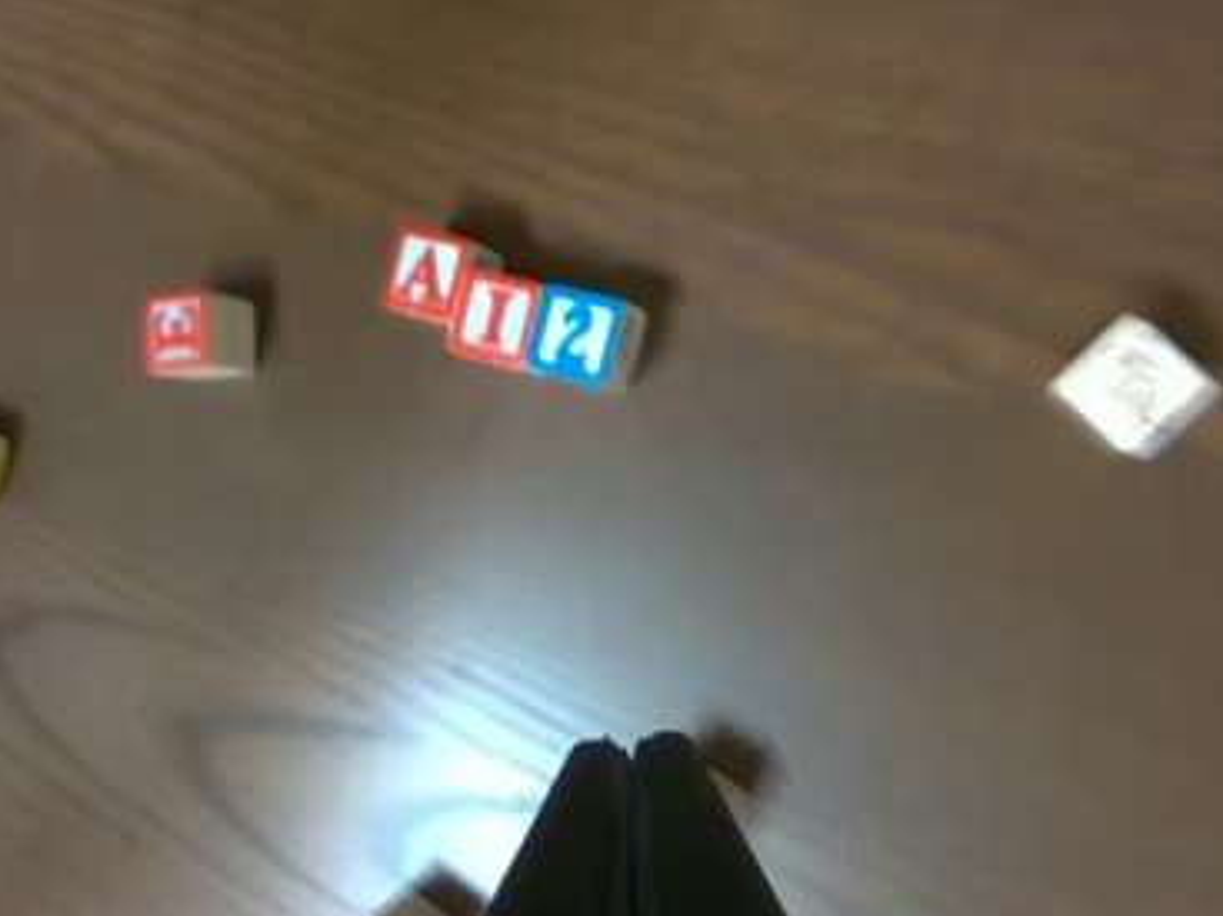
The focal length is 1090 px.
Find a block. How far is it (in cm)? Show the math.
Pixel: (1134, 388)
Edges: (1090, 345), (1177, 432)
Apparent size = √((1177 - 1090)² + (432 - 345)²) = 123 px
Actual size ≈ 3.5 cm
Depth = focal length · actual size / apparent size = 1090 · 3.5 / 123 = 31.0 cm
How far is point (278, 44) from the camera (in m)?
0.45
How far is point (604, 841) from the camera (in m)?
0.07
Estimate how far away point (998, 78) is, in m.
0.36
